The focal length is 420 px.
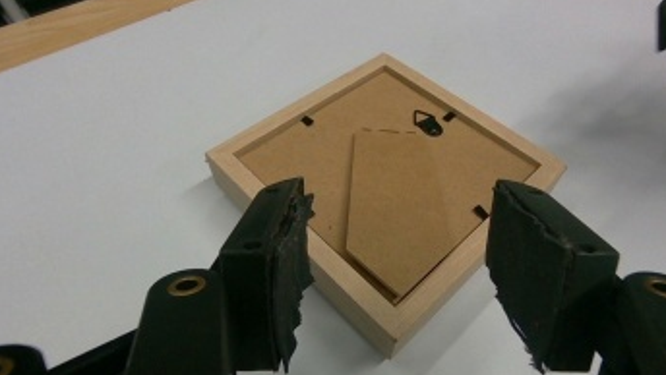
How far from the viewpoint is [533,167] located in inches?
7.60

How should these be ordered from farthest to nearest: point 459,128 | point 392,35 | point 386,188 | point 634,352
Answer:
point 392,35 > point 459,128 > point 386,188 > point 634,352

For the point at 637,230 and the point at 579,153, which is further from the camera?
the point at 579,153

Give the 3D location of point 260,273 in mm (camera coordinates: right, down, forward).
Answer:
(-13, 15, 74)

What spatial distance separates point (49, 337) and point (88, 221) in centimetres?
5.7

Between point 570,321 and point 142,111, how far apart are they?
25.5 centimetres

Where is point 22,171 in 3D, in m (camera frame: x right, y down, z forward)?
(-0.164, -0.009, 0.233)

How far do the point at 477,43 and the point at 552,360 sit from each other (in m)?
0.274

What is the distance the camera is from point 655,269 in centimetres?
18.8

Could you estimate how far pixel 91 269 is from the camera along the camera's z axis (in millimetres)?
195

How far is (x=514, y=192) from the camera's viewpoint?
0.091 meters

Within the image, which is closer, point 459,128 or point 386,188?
point 386,188

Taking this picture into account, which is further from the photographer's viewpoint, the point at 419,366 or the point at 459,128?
the point at 459,128

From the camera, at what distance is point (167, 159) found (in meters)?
0.237

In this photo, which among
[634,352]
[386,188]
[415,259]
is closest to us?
[634,352]

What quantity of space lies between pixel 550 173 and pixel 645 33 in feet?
0.724

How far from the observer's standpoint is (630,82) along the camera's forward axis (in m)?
0.276

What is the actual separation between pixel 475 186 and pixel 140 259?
15.7 centimetres

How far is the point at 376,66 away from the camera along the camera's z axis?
0.236 m

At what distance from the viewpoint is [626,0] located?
343 mm

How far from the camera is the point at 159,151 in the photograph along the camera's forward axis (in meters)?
0.240

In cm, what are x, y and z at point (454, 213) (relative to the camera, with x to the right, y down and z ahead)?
(5.2, 1.1, 17.8)
